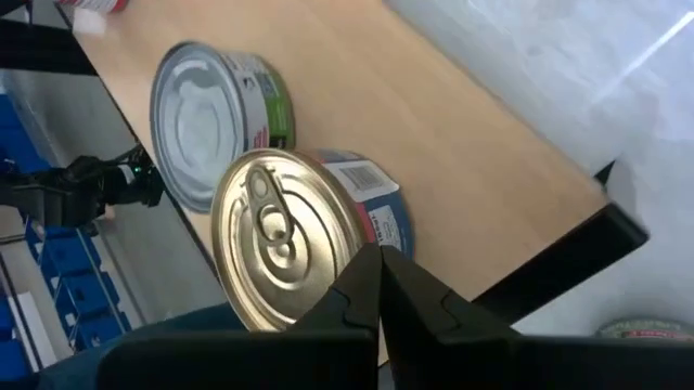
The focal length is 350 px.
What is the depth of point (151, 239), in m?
2.686
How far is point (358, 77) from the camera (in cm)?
14.8
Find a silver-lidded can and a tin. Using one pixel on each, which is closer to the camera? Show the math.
Silver-lidded can: at (220, 109), depth: about 16.1 cm
Tin: at (307, 204), depth: about 12.5 cm
Compare the depths: 12.5 < 16.1
Answer: tin
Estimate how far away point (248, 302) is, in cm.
14.5
